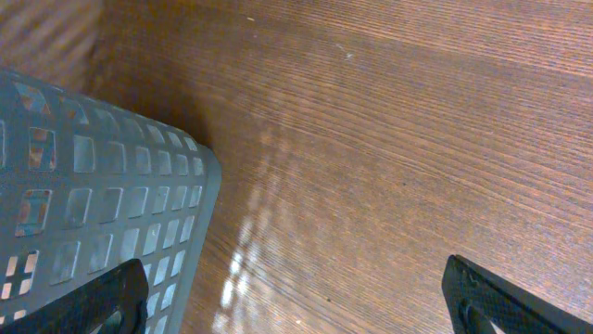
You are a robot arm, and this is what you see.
How far off are the gripper fingertips from the grey basket at (83, 213)?
A) 24.3 centimeters
B) 36.3 centimeters
C) 54.3 centimeters
D) 16.2 centimeters
D
